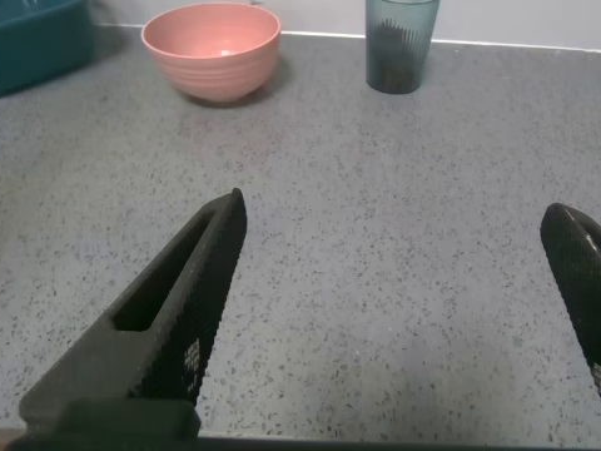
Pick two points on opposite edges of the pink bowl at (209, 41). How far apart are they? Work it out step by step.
True span ~ 12.7 cm
Opposite edges: (150, 53), (277, 53)
Span in the image = 277 - 150 = 127 px
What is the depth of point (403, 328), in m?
0.289
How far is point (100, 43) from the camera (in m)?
0.574
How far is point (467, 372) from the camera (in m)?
0.269
